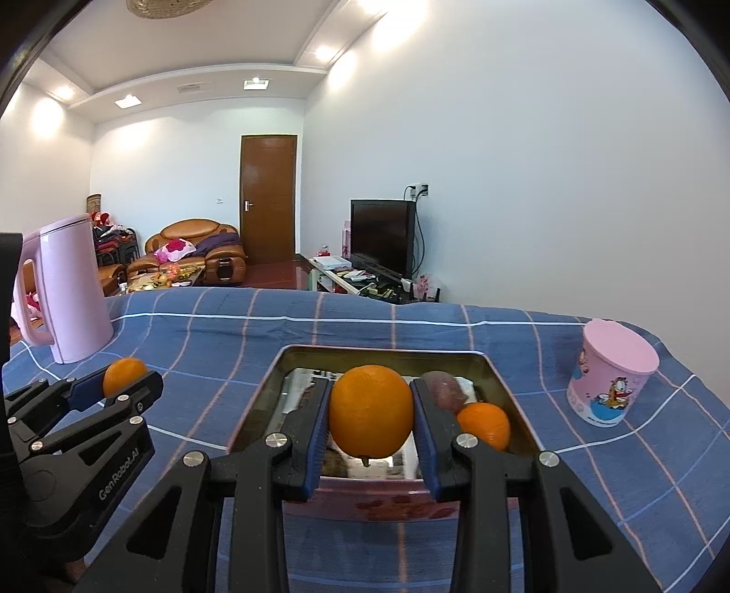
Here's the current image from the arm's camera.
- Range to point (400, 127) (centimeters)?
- 160.8 cm
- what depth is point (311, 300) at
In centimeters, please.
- 34.1 cm
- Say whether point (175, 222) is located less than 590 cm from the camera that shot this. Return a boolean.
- True
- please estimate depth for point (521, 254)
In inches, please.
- 40.9 in
